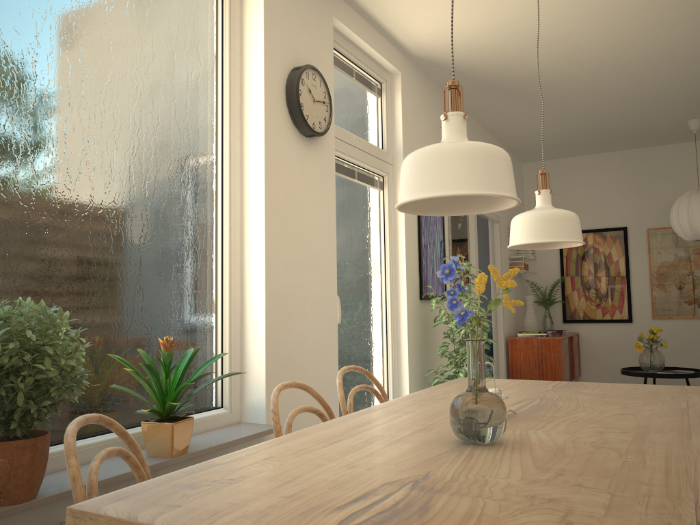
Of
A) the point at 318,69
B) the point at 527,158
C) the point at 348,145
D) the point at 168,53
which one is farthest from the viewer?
the point at 527,158

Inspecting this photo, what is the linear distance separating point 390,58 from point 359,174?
91cm

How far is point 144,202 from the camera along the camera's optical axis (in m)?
2.42

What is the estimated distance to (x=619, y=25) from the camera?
4.05 m

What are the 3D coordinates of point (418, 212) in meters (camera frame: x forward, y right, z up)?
(1.22, 0.14, 0.09)

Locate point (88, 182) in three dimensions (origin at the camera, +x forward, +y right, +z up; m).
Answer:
(2.19, -0.94, 0.27)

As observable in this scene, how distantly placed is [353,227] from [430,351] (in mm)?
1297

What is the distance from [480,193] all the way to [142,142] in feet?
5.88

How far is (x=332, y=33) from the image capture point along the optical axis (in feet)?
11.5

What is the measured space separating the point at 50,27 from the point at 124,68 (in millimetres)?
320

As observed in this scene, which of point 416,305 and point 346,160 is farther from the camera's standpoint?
point 416,305

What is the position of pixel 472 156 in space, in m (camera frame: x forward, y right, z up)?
(1.03, 0.21, 0.17)

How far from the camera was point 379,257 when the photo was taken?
4.17 meters

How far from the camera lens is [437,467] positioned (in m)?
1.06

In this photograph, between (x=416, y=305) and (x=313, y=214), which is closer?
(x=313, y=214)

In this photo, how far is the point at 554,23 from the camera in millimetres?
4000

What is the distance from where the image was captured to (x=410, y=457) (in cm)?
113

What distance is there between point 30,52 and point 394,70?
2.79 metres

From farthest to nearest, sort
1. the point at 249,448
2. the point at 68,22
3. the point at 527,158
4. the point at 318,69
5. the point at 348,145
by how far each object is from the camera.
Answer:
the point at 527,158
the point at 348,145
the point at 318,69
the point at 68,22
the point at 249,448

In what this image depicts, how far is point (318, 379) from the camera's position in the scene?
316 centimetres

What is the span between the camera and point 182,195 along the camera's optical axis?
8.55 ft

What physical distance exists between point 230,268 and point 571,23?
2835mm

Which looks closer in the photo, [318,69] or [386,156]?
[318,69]
